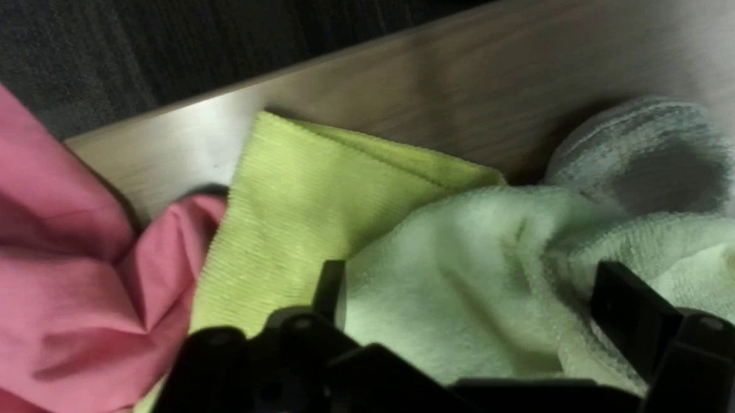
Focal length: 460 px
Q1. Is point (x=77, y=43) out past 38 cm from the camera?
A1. yes

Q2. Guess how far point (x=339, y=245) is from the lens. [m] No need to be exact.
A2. 0.19 m

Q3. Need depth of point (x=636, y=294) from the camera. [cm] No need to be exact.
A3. 13 cm

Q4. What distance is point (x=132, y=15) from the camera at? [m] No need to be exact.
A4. 0.87 m

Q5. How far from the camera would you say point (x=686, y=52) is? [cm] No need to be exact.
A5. 20 cm

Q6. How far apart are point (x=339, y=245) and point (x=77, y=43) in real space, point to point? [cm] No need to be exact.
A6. 93 cm

